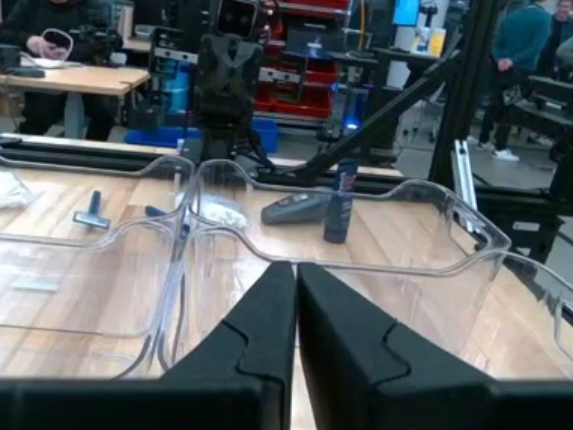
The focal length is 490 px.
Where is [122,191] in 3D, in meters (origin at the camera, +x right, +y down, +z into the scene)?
(-0.231, -0.033, 0.669)

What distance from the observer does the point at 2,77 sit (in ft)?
5.76

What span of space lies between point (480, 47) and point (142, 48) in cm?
240.8

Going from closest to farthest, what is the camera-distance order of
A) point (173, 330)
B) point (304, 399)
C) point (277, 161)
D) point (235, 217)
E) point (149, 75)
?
1. point (304, 399)
2. point (173, 330)
3. point (235, 217)
4. point (277, 161)
5. point (149, 75)

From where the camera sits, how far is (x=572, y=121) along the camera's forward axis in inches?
33.08

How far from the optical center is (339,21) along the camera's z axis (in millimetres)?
3586

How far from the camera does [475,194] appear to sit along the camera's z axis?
0.81m

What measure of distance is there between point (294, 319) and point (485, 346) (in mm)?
407

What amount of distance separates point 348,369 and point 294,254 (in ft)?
1.61

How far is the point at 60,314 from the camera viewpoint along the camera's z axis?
0.37m

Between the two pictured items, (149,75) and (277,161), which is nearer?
(277,161)

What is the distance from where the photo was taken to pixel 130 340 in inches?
14.45

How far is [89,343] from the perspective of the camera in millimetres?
357

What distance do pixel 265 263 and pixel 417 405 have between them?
0.46 metres

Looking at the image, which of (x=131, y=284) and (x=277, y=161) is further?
(x=277, y=161)

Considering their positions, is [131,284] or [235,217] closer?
[131,284]

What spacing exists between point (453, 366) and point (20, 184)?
700 millimetres

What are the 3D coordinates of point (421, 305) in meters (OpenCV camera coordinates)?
(0.102, 0.069, 0.379)

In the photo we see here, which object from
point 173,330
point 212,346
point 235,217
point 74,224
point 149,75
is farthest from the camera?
point 149,75

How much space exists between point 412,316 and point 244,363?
0.34 meters

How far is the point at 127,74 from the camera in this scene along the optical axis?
222.2 centimetres

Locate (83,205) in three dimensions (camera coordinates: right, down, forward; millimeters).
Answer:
(-262, -12, 608)

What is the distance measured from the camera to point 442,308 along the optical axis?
38.7 centimetres
